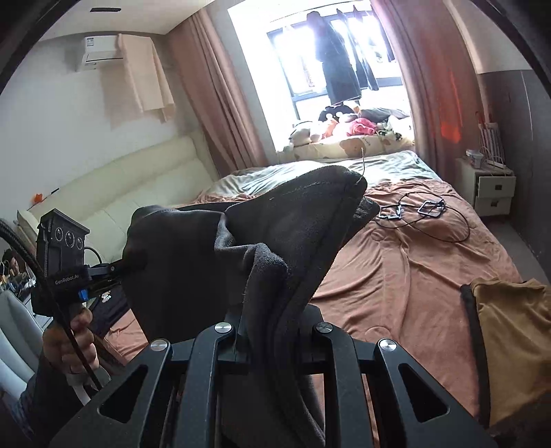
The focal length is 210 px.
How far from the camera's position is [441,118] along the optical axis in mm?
1141

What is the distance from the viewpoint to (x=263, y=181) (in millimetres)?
1340

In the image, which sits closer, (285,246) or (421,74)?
(285,246)

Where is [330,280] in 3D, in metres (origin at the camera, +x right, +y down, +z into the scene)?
(0.143, 0.124, 0.537)

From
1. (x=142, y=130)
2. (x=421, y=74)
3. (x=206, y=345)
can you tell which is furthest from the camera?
(x=142, y=130)

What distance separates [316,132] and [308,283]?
1939mm

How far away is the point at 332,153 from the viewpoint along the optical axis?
1.69 m

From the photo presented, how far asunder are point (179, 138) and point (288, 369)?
7.179ft

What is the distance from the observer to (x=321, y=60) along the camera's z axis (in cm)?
157.7

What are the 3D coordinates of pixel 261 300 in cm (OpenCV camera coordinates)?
(-0.5, 2.8, 8.6)

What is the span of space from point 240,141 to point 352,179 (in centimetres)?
190.7

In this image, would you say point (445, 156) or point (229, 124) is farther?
point (229, 124)

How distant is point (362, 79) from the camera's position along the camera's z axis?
1639 mm

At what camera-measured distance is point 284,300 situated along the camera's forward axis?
0.281 feet

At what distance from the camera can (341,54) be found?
150.4 cm

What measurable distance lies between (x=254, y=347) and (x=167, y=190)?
6.004ft

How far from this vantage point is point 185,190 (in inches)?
71.70
